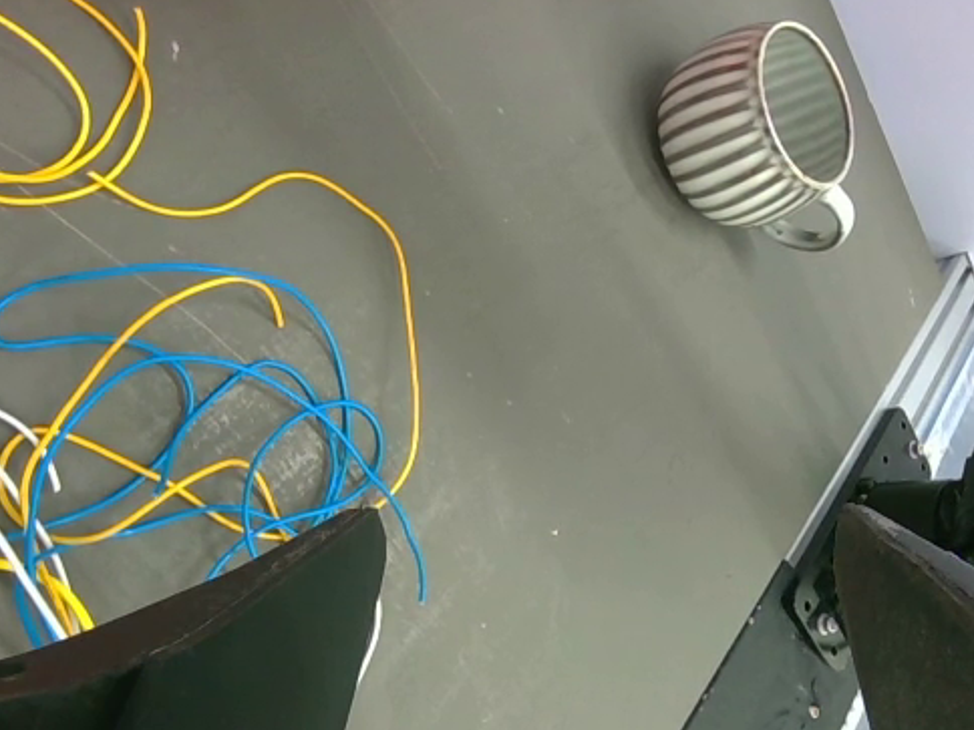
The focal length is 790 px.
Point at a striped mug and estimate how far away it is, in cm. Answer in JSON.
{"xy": [755, 111], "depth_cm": 37.8}
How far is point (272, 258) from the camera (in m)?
0.287
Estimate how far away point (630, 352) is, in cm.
40.8
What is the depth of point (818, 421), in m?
0.522
